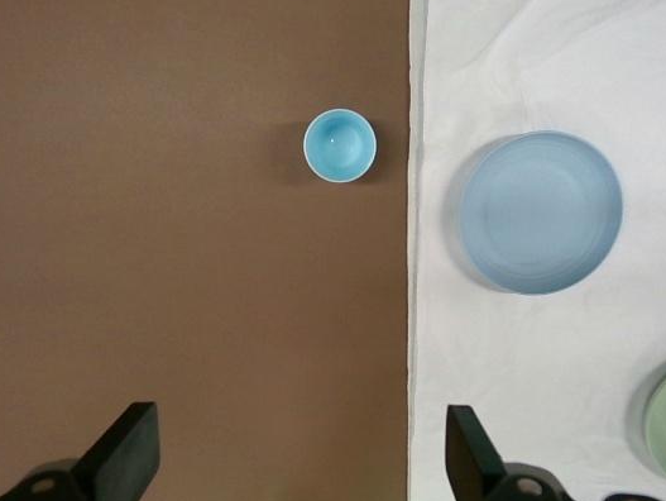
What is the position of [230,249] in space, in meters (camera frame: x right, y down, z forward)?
(-0.130, -0.001, 0.621)

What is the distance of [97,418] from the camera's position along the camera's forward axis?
0.668 meters

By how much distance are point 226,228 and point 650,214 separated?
52.6 centimetres

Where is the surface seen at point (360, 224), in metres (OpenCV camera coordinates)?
(0.035, -0.032, 0.612)

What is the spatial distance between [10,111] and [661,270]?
32.73 inches

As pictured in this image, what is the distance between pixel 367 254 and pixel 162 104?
0.309 meters

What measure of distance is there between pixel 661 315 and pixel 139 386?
0.691 metres

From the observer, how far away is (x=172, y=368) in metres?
0.652

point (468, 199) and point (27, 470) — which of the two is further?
point (27, 470)

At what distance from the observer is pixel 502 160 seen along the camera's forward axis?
23.11 inches

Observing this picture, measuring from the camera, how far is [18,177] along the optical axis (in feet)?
1.989

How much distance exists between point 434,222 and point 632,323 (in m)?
0.292

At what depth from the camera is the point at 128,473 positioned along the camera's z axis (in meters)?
0.129

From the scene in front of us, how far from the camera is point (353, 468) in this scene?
2.213 ft

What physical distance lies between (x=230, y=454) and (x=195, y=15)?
0.566 m

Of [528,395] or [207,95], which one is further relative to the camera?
[528,395]

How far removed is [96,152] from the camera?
599mm

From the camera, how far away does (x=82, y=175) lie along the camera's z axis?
604 millimetres

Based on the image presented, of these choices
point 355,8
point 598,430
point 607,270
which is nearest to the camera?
point 355,8

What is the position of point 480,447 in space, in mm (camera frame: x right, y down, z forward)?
(37, 49, 123)

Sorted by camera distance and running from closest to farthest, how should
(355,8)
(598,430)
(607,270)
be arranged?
(355,8) → (607,270) → (598,430)

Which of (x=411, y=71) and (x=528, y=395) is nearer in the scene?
(x=411, y=71)

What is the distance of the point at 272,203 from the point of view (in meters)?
0.609
